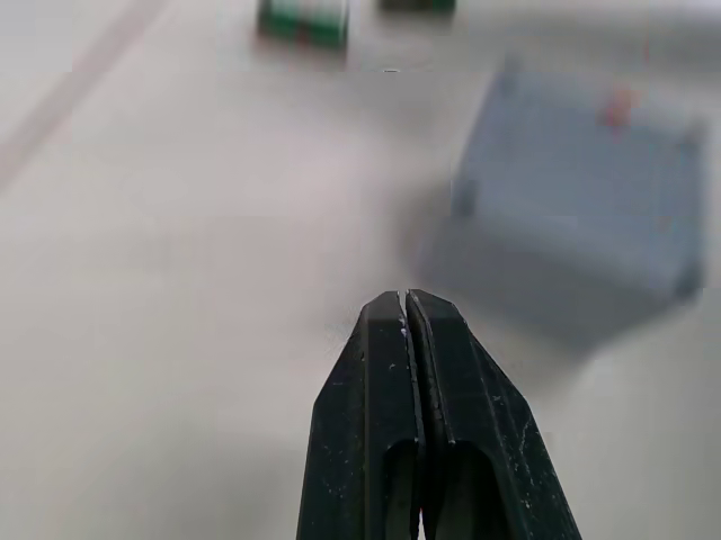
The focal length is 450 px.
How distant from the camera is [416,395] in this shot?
64 mm

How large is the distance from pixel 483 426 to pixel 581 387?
11.9 cm

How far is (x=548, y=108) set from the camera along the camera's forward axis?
0.153 m

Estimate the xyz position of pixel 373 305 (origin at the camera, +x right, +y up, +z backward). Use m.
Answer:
(0.002, -0.006, -0.082)

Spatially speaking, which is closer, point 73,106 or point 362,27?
point 73,106

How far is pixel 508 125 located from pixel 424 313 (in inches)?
3.89

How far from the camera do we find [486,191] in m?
0.134

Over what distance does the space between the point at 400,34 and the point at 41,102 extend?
0.187 m

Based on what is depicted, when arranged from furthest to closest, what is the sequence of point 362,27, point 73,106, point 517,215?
point 362,27
point 73,106
point 517,215

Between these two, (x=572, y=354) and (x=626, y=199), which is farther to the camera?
(x=572, y=354)

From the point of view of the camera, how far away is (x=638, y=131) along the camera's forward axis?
15.2 cm

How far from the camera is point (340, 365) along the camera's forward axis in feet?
0.231

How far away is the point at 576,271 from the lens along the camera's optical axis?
13.5 centimetres

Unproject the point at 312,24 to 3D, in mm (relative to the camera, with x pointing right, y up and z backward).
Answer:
(-26, 130, -230)

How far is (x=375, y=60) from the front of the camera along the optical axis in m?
0.235

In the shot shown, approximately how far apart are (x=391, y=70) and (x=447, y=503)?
220mm

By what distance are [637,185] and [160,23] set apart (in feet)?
0.810

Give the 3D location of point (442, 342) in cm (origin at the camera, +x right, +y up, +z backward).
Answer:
(1.3, -1.1, -7.0)

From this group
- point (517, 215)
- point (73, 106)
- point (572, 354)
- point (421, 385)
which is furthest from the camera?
point (73, 106)

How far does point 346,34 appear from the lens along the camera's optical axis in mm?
243

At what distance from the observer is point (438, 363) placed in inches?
2.62

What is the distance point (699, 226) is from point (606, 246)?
0.116 ft
